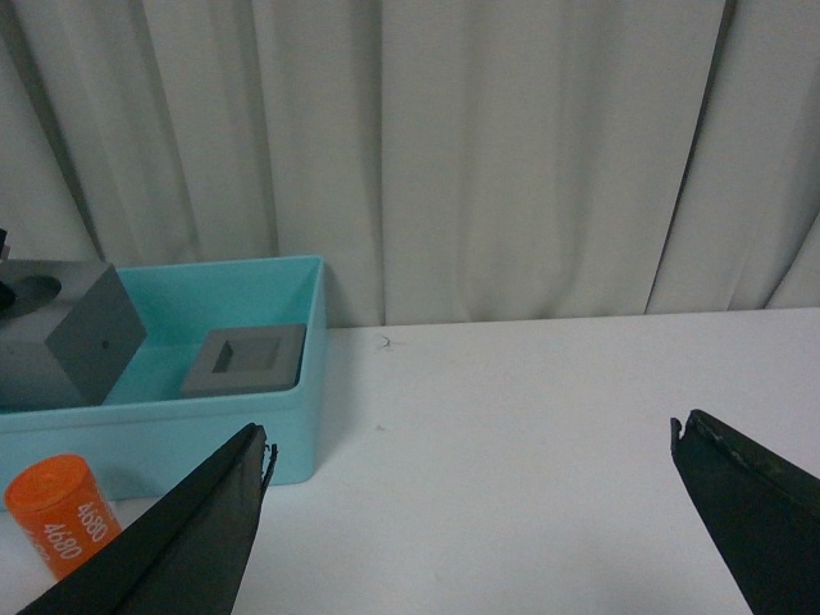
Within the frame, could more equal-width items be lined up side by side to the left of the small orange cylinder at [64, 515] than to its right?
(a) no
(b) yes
a
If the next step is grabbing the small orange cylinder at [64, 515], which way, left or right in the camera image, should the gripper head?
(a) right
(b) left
b
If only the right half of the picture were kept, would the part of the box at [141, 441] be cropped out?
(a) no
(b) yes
b
